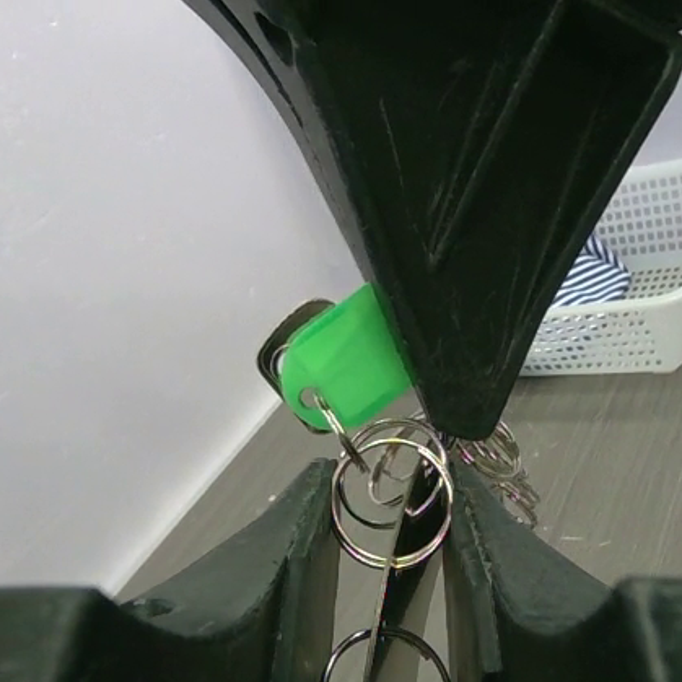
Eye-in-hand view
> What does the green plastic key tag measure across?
2.3 cm
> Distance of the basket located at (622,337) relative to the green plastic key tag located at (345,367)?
52.4 cm
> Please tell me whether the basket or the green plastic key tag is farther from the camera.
the basket
